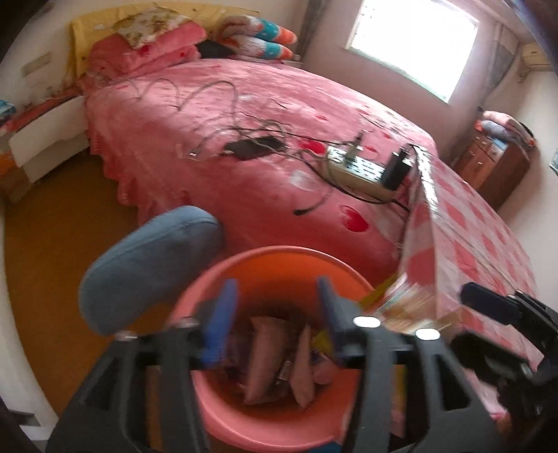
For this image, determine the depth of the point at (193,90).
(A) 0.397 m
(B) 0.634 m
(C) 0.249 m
B
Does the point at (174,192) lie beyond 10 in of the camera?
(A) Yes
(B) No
A
